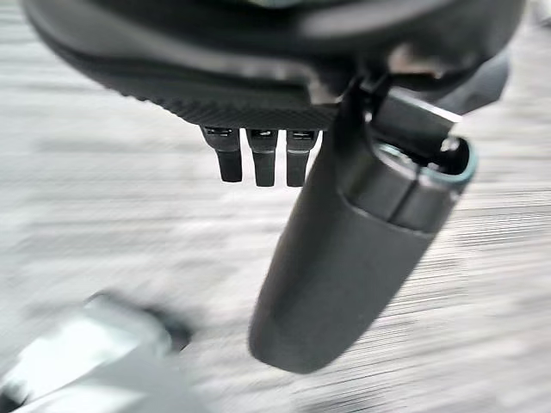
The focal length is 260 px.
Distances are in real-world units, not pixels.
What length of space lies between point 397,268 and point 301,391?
1.921 feet

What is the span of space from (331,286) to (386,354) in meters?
0.635

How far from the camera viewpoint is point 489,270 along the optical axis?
26.64 inches

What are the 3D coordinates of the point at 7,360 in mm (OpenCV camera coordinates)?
(-454, 236, 411)

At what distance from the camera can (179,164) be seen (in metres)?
0.545

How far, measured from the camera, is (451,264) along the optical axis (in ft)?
2.146

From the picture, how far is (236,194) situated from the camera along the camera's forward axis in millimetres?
557

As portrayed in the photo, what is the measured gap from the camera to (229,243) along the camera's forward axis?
539mm

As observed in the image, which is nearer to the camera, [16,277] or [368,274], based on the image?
[368,274]

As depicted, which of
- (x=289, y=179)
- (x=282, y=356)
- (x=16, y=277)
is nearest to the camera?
(x=282, y=356)

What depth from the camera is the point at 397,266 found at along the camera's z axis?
6.7 cm

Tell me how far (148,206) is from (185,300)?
201 mm

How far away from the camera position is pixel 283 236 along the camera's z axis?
8.4 cm

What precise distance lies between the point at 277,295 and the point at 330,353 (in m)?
0.028

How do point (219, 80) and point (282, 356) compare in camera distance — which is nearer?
point (219, 80)

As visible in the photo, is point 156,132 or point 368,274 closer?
point 368,274

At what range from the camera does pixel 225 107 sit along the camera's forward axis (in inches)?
2.54

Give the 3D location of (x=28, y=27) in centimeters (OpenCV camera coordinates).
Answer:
(-52.8, -38.5, 51.8)

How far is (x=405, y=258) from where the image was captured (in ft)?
0.214

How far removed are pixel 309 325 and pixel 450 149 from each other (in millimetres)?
63

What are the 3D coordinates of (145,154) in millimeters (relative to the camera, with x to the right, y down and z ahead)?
(-288, -126, 536)

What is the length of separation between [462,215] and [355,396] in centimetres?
51.1

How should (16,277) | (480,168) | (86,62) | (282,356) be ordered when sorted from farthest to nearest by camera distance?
(480,168), (16,277), (282,356), (86,62)
